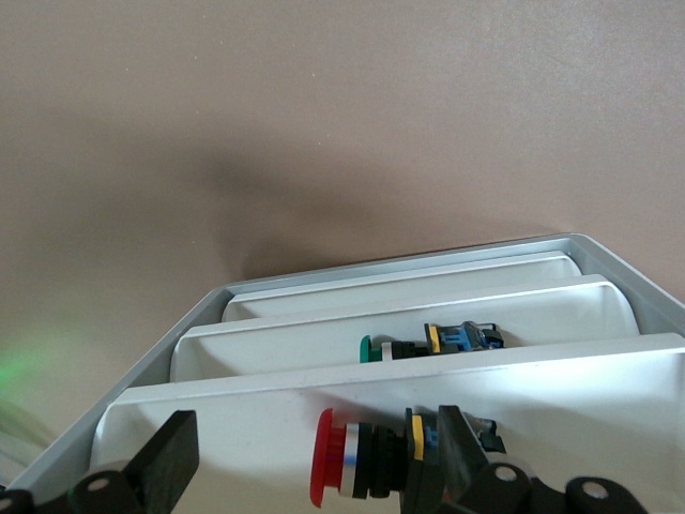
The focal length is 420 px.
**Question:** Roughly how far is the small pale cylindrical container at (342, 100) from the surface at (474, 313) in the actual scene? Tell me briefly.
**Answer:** I don't see a small pale cylindrical container.

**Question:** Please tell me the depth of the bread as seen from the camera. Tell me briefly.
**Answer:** I can't see the bread here.

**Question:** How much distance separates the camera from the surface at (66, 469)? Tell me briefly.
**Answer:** The surface at (66, 469) sits about 181 mm away.

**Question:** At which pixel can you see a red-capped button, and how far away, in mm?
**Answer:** (353, 471), 159 mm

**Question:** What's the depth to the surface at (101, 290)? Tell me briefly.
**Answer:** About 378 mm from the camera.

